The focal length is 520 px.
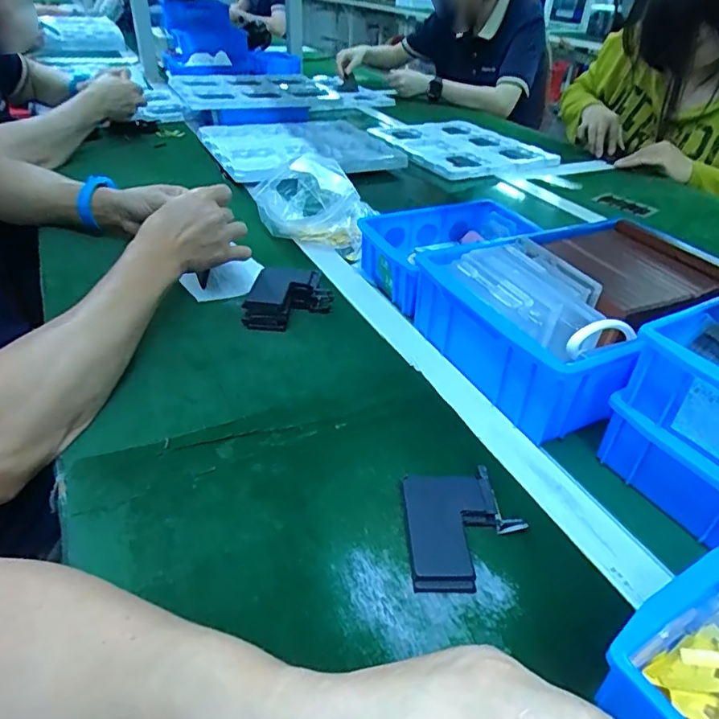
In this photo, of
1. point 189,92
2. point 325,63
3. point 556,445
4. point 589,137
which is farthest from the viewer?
point 325,63

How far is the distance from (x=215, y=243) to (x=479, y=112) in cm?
129.3

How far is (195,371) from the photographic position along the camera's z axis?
1.509ft

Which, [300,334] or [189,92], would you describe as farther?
[189,92]

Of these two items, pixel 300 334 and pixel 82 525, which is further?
pixel 300 334

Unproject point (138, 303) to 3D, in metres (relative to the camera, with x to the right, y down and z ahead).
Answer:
(-0.188, -0.048, 0.445)

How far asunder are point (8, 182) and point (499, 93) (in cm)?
133.2

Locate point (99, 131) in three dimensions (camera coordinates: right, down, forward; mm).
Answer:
(-488, -428, 980)

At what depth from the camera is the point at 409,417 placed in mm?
437

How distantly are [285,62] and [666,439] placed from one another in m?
1.805

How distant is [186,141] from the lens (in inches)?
44.36

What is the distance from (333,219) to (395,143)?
0.552 m

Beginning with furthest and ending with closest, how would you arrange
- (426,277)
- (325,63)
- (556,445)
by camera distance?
(325,63)
(426,277)
(556,445)

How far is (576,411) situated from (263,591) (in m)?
0.271

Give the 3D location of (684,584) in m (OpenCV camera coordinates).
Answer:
(0.159, 0.110, 0.256)

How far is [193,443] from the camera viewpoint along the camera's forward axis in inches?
15.62

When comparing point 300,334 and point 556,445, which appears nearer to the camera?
point 556,445

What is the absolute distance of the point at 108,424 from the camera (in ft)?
1.340

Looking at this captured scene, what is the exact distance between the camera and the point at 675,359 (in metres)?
0.332

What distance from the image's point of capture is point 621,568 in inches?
13.27

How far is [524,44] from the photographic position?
5.103 feet

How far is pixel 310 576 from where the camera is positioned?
31.9 cm

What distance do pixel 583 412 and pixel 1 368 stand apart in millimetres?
436
